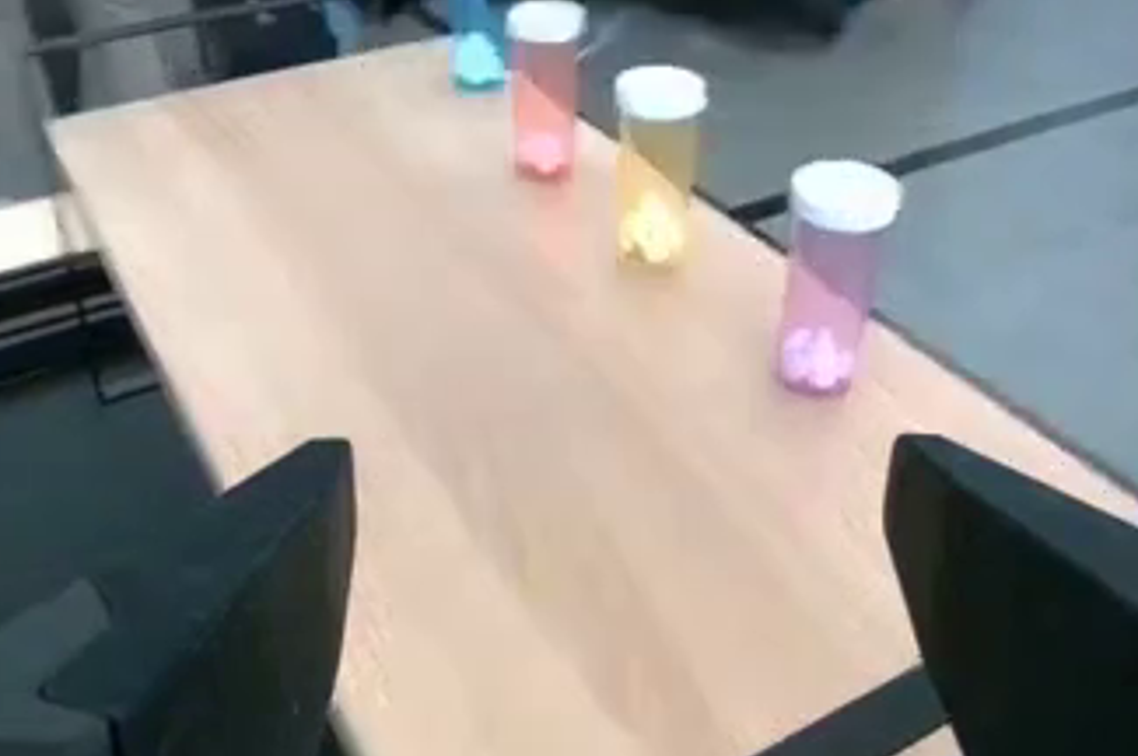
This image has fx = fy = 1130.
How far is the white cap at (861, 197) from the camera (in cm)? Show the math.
Real size ~ 2.8 cm
Opposite edges: (793, 197), (901, 197)
Size in the image = 901 - 793 = 108 px
Depth = focal length * real size / size in the image = 1130 * 2.8 / 108 = 29.3 cm
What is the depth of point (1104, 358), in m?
2.003
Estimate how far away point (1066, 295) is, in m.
2.173
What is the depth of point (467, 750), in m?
0.224
